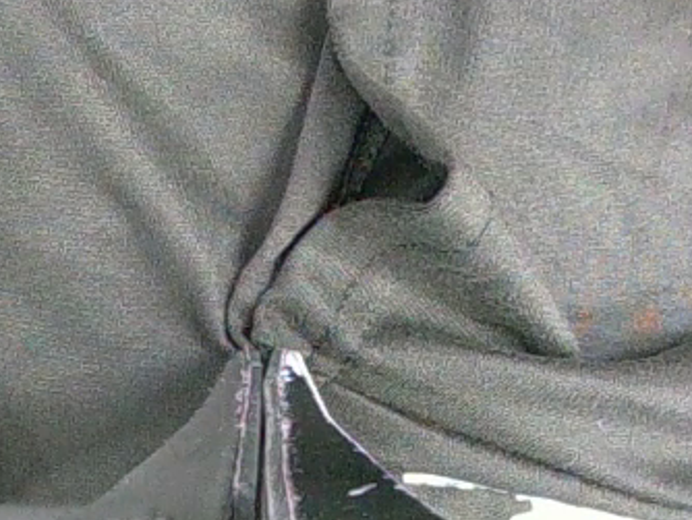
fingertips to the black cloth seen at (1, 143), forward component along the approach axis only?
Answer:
~2.2 cm
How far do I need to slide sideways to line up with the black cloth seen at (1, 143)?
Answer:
Left by 4.5 cm
